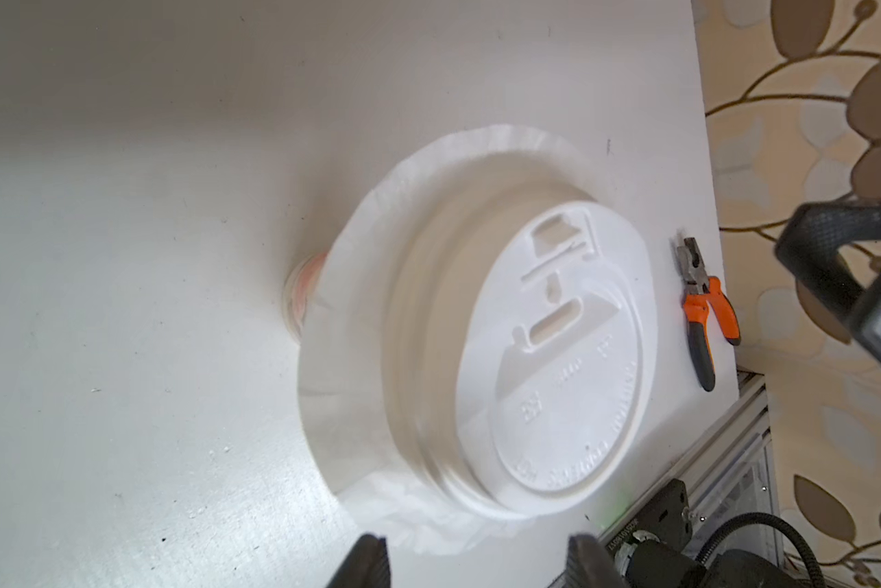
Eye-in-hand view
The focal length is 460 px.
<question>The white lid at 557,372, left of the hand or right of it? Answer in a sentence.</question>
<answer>The lateral correction needed for the white lid at 557,372 is to the right.</answer>
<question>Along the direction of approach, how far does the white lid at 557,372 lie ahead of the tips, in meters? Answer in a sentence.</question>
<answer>Measured along the approach axis, the fingertips are short of the white lid at 557,372 by 0.042 meters.</answer>
